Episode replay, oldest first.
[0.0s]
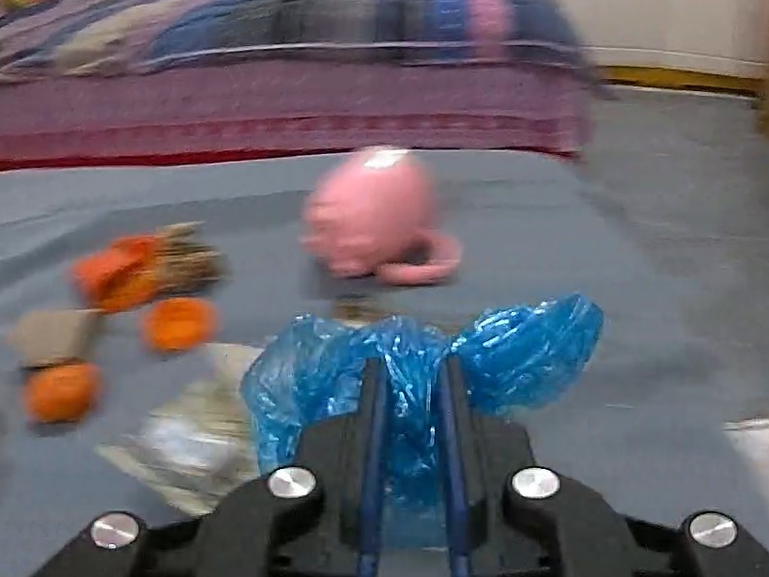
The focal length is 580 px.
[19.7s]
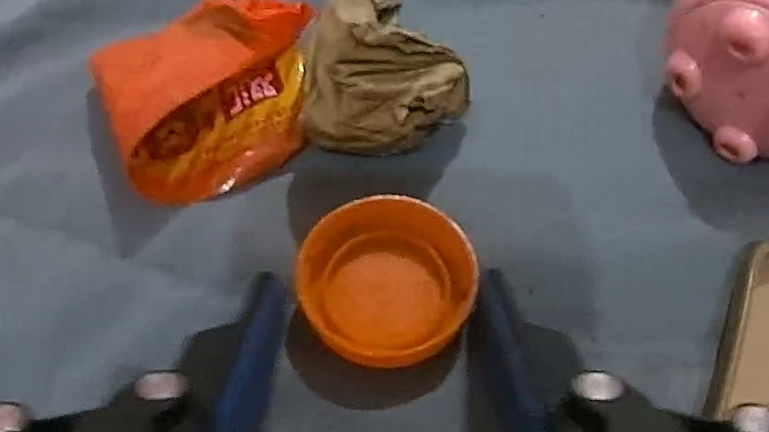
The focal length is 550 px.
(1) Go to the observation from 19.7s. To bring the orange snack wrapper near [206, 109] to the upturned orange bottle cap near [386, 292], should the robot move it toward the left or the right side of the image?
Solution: right
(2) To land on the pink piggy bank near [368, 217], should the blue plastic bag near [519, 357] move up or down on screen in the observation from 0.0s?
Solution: up
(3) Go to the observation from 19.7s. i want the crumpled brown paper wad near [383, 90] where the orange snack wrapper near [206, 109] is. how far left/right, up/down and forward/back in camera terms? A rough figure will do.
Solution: left: 5cm, then down: 0cm, then forward: 2cm
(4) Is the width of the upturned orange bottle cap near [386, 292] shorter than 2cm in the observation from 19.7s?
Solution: no
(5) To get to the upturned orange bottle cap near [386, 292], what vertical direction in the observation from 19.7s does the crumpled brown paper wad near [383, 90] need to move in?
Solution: down
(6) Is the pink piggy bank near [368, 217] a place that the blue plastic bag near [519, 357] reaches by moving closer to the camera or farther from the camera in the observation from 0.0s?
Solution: farther
